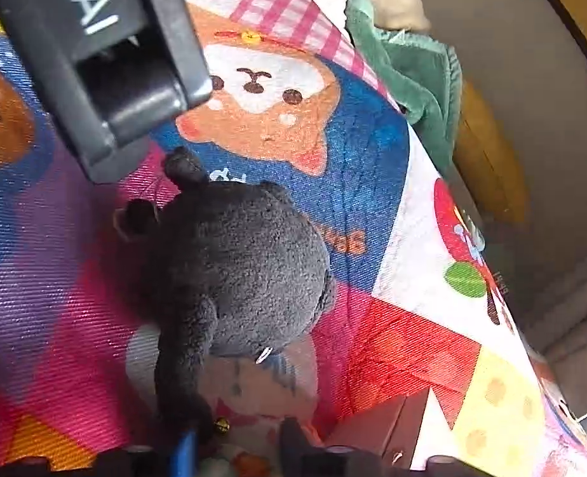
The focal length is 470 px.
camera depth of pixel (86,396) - 0.140 m
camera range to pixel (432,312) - 0.341 m
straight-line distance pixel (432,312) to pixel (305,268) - 0.185 m
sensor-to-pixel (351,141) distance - 0.382 m
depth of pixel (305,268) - 0.190 m
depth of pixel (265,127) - 0.367 m
